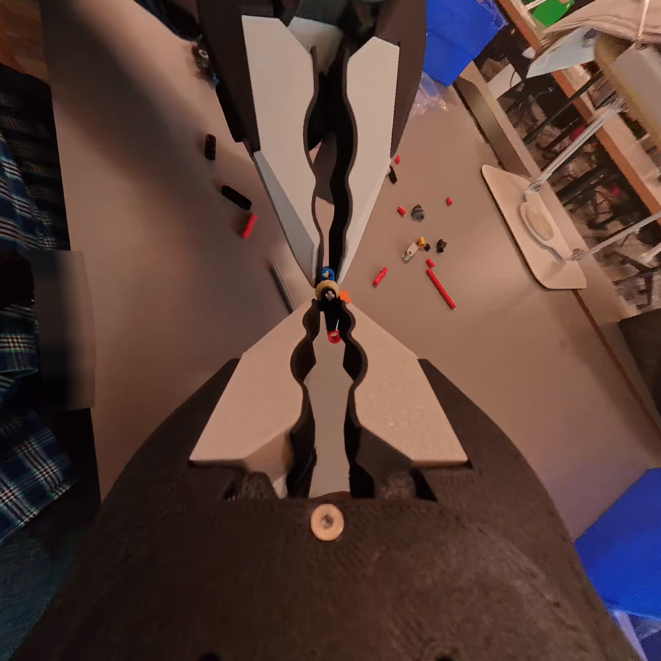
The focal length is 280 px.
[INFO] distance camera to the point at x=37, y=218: 6.7 inches.
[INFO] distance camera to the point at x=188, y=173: 8.0 inches.
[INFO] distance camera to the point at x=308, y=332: 4.2 inches.
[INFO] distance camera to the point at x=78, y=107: 7.2 inches.
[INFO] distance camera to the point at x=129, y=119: 7.8 inches.
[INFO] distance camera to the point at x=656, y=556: 7.5 inches.
